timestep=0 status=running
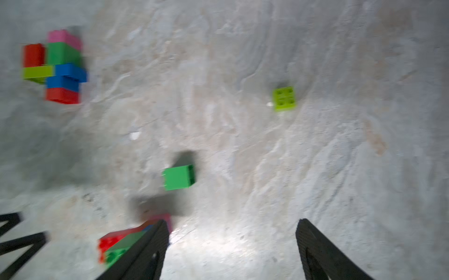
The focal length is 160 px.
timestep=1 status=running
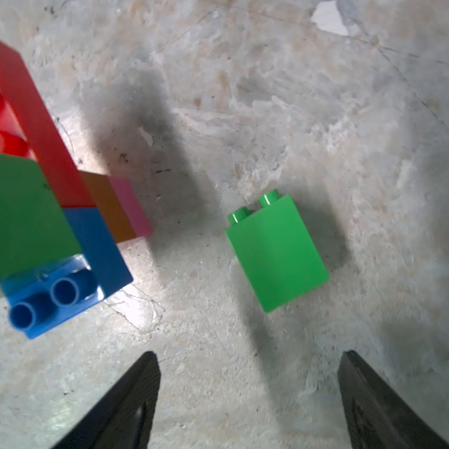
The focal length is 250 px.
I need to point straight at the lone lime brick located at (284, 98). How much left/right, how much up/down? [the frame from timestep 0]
Right: 0.086 metres; up: 0.029 metres
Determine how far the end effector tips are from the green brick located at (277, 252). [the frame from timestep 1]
0.043 metres
